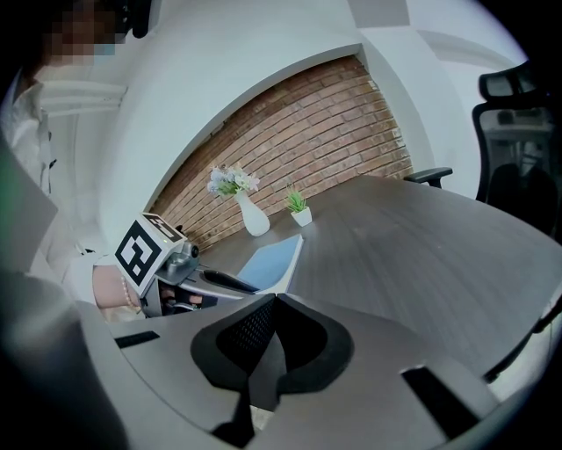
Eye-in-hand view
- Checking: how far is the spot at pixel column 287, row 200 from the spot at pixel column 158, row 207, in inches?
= 54.0
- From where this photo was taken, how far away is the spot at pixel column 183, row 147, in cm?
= 68.6
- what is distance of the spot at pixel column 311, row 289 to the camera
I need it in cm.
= 18.0
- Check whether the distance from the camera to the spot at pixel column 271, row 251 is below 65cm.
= yes
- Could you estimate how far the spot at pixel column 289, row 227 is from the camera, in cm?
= 47.9
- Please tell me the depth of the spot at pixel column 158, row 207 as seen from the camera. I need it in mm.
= 1129
